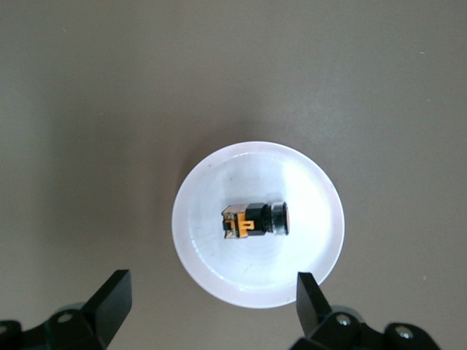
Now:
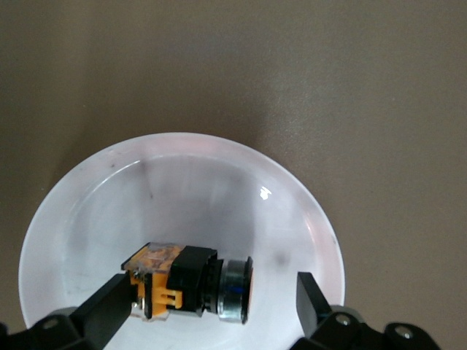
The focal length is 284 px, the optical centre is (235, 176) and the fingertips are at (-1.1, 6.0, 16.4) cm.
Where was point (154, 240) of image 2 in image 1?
[232, 203]
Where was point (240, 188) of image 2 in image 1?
[276, 166]
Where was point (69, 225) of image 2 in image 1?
[192, 201]
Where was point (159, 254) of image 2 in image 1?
[237, 208]
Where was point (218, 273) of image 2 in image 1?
[269, 211]
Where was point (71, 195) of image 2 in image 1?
[192, 184]
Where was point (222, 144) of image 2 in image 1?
[264, 144]
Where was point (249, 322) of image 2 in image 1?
[290, 234]
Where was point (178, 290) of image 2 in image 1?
[251, 220]
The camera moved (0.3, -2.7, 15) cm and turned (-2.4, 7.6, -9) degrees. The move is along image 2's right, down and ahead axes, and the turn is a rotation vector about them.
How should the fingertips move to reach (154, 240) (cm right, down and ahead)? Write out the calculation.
Same point in image 1: (232, 203)
Lens distortion: small
Without the rotation = (232, 203) rotated by (2.4, -7.6, 9) degrees = (191, 188)
Disparity in y = 188 - 240 = -52 px
Pixels from centre = 188 - 176 = 12 px
Depth = (focal length · move down - pixels from centre · move ahead) / disparity = (284 · (-2.7) - 12 · 15) / (-52) = (-766.8 - 180) / (-52) = -946.8 / (-52) = 18.2 cm
Right of the camera = (x - centre x) · depth / focal length = (154 - 235) · 18.2 / 284 = -5.2 cm
Down from the camera = (y - centre y) · depth / focal length = (240 - 176) · 18.2 / 284 = 4.1 cm
Offset = (right, down, depth) - fingertips = (-5.2, 4.1, 18.2) - (-1.1, 6.0, 16.4) = (-4.1, -1.9, 1.8) cm
Between the fingers? no
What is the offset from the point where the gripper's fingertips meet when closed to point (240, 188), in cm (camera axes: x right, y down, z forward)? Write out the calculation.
Same point in image 1: (276, 166)
Lens distortion: small
Without the rotation = (276, 166) rotated by (2.4, -7.6, 9) degrees = (240, 158)
Disparity in y = 158 - 188 = -30 px
Pixels from centre = 158 - 176 = -18 px
Depth = (focal length · move down - pixels from centre · move ahead) / disparity = (284 · (-2.7) - (-18) · 15) / (-30) = (-766.8 - (-270)) / (-30) = -496.8 / (-30) = 16.6 cm
Right of the camera = (x - centre x) · depth / focal length = (240 - 235) · 16.6 / 284 = 0.3 cm
Down from the camera = (y - centre y) · depth / focal length = (188 - 176) · 16.6 / 284 = 0.7 cm
Offset = (right, down, depth) - fingertips = (0.3, 0.7, 16.6) - (-1.1, 6.0, 16.4) = (1.4, -5.3, 0.2) cm
Between the fingers? no
